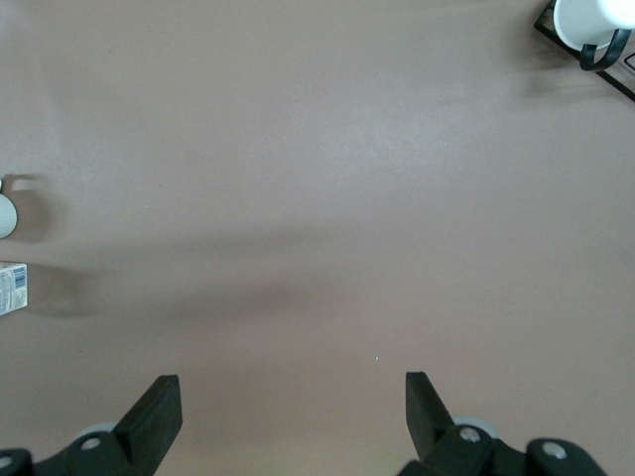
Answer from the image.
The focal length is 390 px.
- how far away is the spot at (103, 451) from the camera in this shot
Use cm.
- 10.0cm
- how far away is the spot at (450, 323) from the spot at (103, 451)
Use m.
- 0.586m
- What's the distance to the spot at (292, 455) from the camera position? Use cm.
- 66.0cm
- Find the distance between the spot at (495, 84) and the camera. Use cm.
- 55.6cm
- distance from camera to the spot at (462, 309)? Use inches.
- 24.1in
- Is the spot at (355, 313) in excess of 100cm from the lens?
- no
